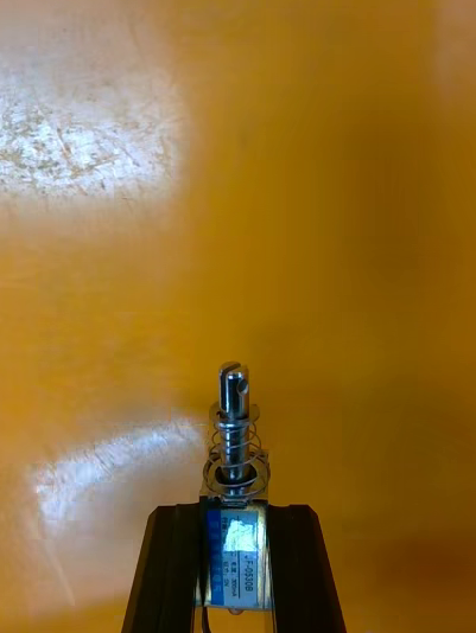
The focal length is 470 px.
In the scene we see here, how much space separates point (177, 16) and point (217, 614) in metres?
0.168

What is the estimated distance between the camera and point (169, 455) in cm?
12.9

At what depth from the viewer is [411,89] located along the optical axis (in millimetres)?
101

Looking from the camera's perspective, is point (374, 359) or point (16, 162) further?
point (374, 359)

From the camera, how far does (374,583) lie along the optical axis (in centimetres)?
15.3

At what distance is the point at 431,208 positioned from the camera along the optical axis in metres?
0.111

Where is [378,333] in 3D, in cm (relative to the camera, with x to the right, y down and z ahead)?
(3.6, 0.4, 12.1)

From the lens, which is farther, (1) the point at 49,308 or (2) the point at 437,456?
(2) the point at 437,456

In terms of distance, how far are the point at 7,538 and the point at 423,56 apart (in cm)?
16.5

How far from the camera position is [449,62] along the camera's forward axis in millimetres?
100

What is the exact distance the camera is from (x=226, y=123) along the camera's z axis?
0.100 metres

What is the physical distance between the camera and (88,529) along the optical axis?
5.34 inches

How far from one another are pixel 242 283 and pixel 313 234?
0.068 ft

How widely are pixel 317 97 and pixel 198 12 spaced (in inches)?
1.19

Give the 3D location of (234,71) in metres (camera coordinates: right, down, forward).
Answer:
(-0.001, -0.052, 0.097)

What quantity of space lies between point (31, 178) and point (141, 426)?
0.067 m

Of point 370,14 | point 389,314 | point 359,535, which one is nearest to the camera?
point 370,14

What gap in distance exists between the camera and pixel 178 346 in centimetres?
11.8

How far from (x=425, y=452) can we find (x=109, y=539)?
0.313 feet

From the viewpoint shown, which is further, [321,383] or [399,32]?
[321,383]

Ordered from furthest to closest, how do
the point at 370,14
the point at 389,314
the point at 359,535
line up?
the point at 359,535
the point at 389,314
the point at 370,14

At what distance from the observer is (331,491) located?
138 millimetres

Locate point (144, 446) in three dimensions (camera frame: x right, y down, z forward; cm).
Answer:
(-2.5, 3.5, 12.7)
